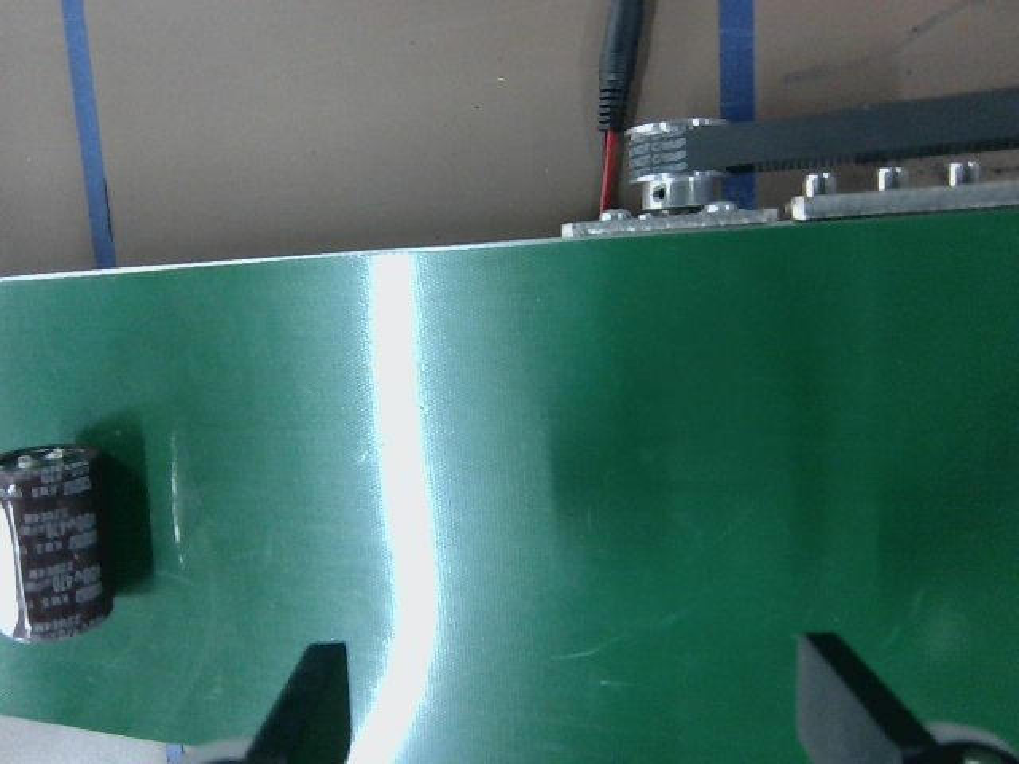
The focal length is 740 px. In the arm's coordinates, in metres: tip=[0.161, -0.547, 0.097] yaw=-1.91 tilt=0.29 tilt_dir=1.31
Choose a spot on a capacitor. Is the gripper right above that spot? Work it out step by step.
Capacitor: pixel (54, 589)
Where the gripper would land: (596, 595)
Offset right in the picture ≈ -0.153 m
Offset up in the picture ≈ -0.004 m
Picture right, in the arm's axes = (cos(yaw), sin(yaw)) = (cos(-1.91), sin(-1.91)) = (-0.333, -0.943)
Picture up, in the arm's axes = (-sin(yaw), cos(yaw)) = (0.943, -0.333)
Move = offset right × picture right + offset up × picture up = -0.153 × (-0.333, -0.943) + (-0.004) × (0.943, -0.333) = (0.047, 0.146) m
New position = tip + move = (0.161, -0.547) + (0.047, 0.146) = (0.208, -0.401) m
Length of the move = √(0.047² + 0.146²) = 0.153 m
Lined up (within 0.02 m)? 0.153 ≥ 0.02, so no
